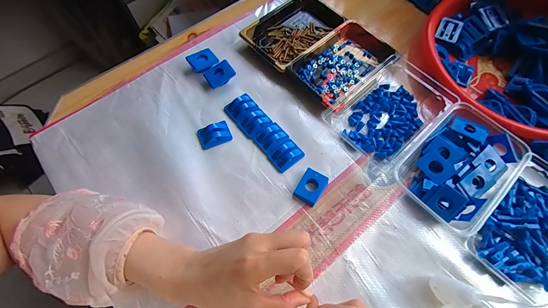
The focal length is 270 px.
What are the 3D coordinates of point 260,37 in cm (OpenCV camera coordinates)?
(-2.5, -20.7, 47.8)

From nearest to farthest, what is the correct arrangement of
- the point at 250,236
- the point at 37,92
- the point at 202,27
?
the point at 250,236 → the point at 202,27 → the point at 37,92

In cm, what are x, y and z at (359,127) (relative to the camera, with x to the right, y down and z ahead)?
(12.9, -4.0, 40.5)

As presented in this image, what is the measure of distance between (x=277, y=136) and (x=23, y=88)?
5.482ft

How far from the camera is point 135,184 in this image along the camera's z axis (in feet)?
1.196

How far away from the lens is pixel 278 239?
9.64 inches

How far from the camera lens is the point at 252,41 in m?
0.459

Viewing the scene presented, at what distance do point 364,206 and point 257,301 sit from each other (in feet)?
0.601

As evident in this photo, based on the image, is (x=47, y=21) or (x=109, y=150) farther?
(x=47, y=21)

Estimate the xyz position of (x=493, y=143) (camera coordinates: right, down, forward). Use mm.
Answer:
(298, -14, 367)

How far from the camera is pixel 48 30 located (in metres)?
1.187

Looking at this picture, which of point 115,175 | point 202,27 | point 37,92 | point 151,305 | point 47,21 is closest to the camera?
point 151,305

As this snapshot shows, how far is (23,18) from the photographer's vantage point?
1087 mm

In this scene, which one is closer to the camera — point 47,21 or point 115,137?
point 115,137

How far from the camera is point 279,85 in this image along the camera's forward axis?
43.2 cm

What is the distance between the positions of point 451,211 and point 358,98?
200mm

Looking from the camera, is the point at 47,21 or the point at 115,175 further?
the point at 47,21

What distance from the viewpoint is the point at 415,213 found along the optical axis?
1.169 feet

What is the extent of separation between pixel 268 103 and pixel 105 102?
25.3 cm

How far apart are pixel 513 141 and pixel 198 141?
0.430 meters

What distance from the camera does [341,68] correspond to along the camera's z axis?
1.466ft

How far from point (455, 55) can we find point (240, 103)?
0.375 metres

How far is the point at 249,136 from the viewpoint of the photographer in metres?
0.398
